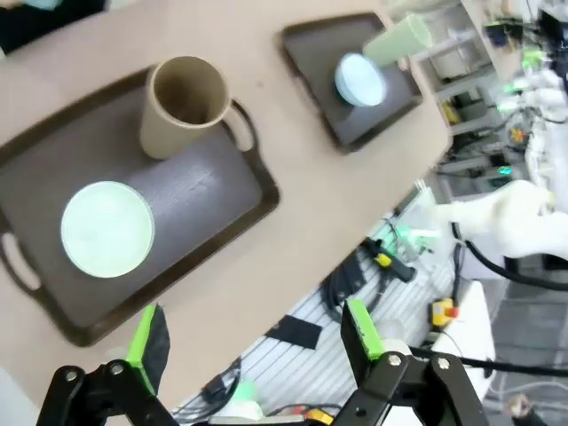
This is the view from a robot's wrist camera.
Which lies at a shorter distance from the camera: the surface at (277, 123) or the surface at (95, 309)? the surface at (95, 309)
Which lies at a shorter distance from the camera: the surface at (119, 244) or the surface at (470, 374)? the surface at (119, 244)
Which lies at a shorter distance from the camera: the surface at (547, 113) or the surface at (481, 322)? the surface at (481, 322)
Tell me the distance from the camera to the surface at (464, 293). Use centimeters. Round it. Don't use digits. one hundred five centimetres
what is distance between the surface at (464, 293) and the surface at (470, 374)
Use centimeters. Round it. Don't use digits. thirty-two centimetres
